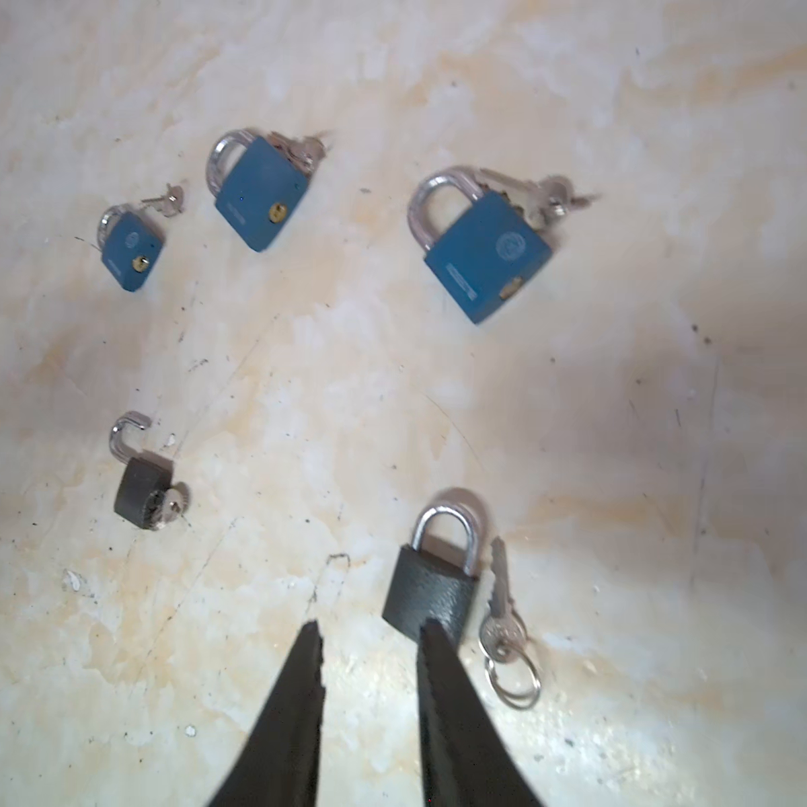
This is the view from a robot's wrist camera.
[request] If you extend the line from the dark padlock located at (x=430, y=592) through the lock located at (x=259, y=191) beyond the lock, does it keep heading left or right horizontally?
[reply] left
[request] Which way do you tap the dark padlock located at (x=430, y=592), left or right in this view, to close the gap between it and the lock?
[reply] left
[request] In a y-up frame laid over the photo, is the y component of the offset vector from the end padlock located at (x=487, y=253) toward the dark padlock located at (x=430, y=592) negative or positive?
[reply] negative
